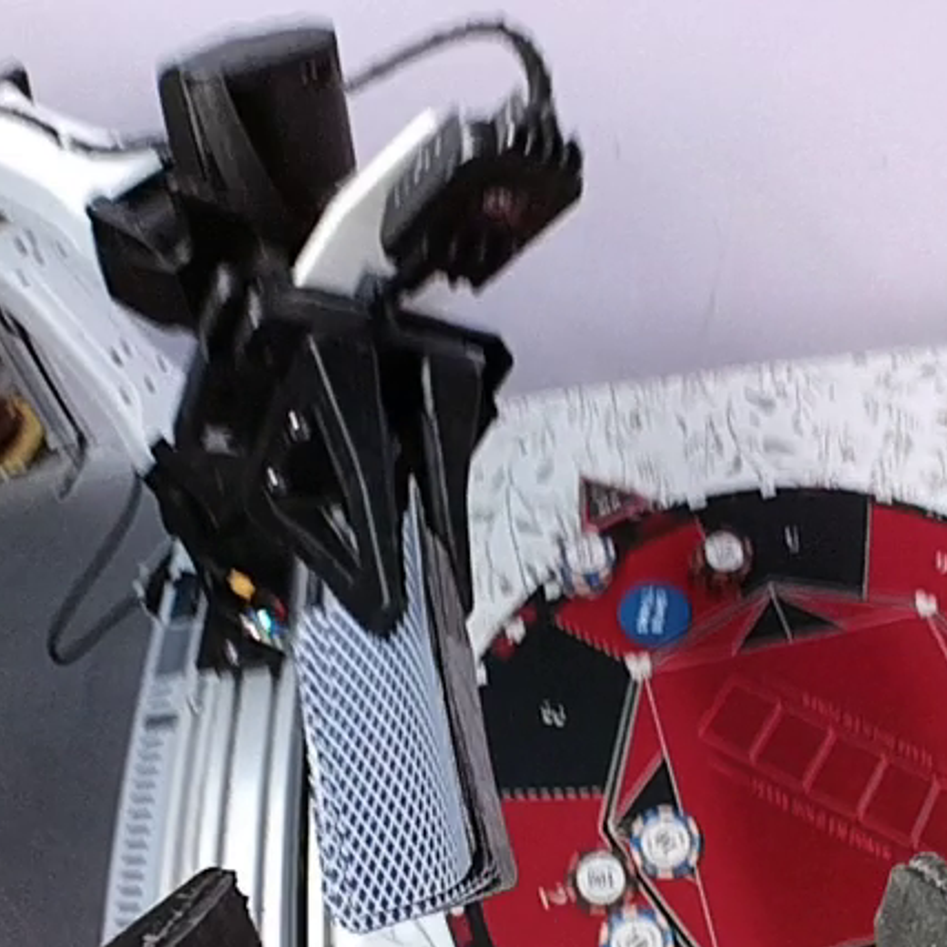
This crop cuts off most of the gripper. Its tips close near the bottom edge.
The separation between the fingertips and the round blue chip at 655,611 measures 41 centimetres.
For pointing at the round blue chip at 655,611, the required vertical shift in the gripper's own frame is down.
